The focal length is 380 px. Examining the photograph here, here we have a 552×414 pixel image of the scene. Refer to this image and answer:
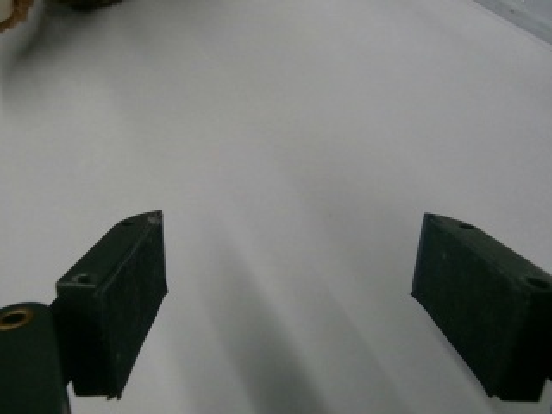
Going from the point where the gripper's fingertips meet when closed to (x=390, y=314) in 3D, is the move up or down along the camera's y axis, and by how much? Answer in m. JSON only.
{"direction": "down", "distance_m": 0.029}

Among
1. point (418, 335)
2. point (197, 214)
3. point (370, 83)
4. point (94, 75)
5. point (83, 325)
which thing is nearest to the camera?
point (83, 325)

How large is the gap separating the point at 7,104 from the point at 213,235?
172mm

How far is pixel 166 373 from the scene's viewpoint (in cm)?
13.0

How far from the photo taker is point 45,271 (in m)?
0.157

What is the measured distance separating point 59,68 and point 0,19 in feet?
0.128

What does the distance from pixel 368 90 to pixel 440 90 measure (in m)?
0.033

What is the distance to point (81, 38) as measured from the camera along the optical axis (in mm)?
249

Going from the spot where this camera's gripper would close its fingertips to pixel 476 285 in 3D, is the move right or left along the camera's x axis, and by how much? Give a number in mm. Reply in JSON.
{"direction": "right", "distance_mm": 39}

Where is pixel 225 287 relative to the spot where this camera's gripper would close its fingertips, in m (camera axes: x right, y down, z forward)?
(-0.022, 0.023, 0.032)

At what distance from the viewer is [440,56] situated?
0.195 meters

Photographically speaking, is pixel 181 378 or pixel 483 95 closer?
pixel 181 378

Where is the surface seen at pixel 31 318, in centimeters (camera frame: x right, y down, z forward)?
(-4.1, 1.9, 6.0)

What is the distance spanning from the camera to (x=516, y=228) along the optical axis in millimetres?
144

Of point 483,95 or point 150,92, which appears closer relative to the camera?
point 483,95

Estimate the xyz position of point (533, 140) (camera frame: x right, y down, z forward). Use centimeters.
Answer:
(10.7, -2.8, 16.2)

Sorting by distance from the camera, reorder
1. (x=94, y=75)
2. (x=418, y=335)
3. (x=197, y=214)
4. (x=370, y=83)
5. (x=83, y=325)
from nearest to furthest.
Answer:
(x=83, y=325) < (x=418, y=335) < (x=197, y=214) < (x=370, y=83) < (x=94, y=75)

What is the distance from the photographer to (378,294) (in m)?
0.137

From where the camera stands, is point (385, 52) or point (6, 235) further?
point (385, 52)

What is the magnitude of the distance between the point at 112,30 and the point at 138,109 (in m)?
0.088

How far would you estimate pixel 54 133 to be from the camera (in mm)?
203

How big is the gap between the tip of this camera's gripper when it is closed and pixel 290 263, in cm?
3.7

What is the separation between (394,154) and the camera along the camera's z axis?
0.549 ft

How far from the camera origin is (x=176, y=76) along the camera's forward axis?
0.214m

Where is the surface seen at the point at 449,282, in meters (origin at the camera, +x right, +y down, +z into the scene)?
(0.039, 0.017, 0.088)

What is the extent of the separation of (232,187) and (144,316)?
0.304 ft

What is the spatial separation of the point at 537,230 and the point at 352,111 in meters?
0.090
